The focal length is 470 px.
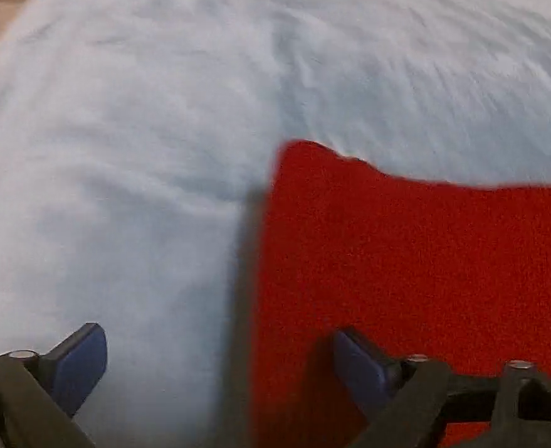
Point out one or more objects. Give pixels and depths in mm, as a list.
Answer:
- pale blue bed (173, 82): 291 mm
- red knitted sweater (455, 276): 219 mm

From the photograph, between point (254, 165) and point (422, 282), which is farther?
point (254, 165)

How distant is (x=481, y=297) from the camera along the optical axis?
0.216 meters

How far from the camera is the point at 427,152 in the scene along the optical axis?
12.20 inches

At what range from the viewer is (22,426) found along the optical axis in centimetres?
6.5

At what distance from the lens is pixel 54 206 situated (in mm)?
228

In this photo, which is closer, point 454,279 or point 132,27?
point 454,279

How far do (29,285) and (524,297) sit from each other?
0.843 feet

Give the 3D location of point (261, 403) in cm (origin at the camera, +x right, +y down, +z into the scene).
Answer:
(-0.4, 6.4, 15.8)

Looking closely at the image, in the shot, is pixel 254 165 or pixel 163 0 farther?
pixel 163 0

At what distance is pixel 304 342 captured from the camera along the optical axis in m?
0.176

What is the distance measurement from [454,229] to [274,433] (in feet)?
0.484

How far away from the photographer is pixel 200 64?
306 millimetres

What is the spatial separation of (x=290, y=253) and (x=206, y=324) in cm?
5.2

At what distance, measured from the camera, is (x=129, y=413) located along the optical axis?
0.181 metres

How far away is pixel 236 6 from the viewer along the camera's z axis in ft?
1.171

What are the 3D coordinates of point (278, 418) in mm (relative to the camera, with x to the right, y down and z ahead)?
(2, 69, 156)

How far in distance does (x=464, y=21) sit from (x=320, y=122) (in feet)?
0.869
